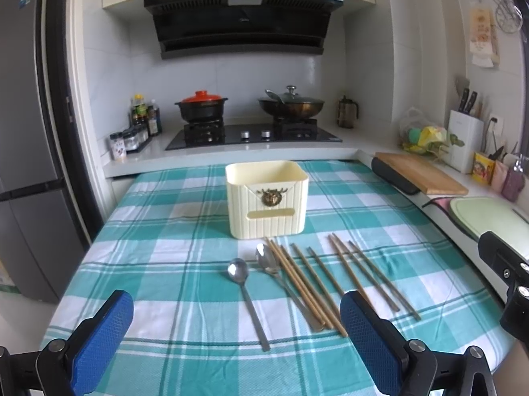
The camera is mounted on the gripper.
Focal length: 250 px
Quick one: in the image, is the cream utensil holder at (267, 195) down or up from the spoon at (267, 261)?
up
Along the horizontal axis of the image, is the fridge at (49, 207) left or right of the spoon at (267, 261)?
left
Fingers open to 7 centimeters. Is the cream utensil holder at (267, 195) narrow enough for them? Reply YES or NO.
NO
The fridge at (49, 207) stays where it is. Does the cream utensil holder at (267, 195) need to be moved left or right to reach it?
left
